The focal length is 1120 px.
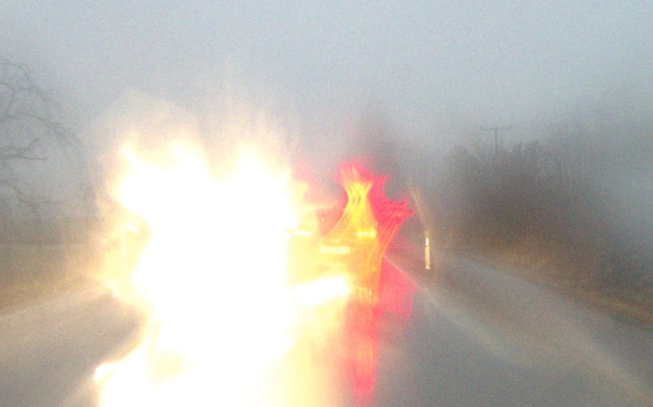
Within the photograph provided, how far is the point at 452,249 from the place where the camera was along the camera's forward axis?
31.2 m

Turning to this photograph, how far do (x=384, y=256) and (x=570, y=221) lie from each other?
16449mm

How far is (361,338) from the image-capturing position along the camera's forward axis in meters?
18.7

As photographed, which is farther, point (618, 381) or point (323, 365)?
point (323, 365)

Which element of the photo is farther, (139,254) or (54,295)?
(139,254)

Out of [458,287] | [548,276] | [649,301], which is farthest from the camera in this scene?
[548,276]

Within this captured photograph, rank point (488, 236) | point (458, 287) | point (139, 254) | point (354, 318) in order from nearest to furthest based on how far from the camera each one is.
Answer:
1. point (354, 318)
2. point (458, 287)
3. point (139, 254)
4. point (488, 236)

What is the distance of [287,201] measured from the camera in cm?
1882

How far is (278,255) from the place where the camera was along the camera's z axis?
61.8ft

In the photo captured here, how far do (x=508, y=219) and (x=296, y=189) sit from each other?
87.6ft

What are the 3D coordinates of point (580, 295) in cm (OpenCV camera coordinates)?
(536, 186, 2339)

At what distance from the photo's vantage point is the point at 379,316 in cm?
1877

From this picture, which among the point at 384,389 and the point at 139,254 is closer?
the point at 384,389

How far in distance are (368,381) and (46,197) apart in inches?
1169

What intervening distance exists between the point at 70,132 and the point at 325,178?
26.0 meters

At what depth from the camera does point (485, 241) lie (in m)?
47.5

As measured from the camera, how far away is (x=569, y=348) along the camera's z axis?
14017 mm

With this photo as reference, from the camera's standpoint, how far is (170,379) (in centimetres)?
1076

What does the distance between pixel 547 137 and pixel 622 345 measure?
40.8m

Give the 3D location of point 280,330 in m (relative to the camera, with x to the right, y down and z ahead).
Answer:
(-0.77, 2.02, 18.66)

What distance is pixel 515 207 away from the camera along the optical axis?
44.4 m

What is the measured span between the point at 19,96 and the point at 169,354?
3183 cm

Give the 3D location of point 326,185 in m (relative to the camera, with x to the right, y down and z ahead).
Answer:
(0.00, -0.28, 18.84)
